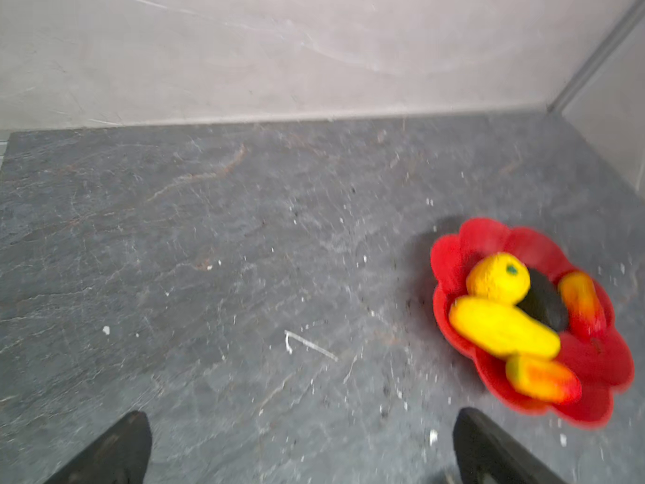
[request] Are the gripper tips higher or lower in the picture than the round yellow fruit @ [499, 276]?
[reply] The gripper tips are lower in the picture.
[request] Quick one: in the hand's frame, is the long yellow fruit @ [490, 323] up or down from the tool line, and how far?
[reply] It's 0.152 m down in the gripper's frame.
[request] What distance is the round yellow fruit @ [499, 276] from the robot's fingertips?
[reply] The gap is 0.396 m.
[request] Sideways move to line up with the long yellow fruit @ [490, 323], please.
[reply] About 0.228 m right, I think.
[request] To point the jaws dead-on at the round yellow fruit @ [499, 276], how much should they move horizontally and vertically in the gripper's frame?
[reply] You'd move 0.253 m right and 0.115 m down.
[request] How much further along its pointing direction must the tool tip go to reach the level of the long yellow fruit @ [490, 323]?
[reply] The long yellow fruit @ [490, 323]: 0.241 m.
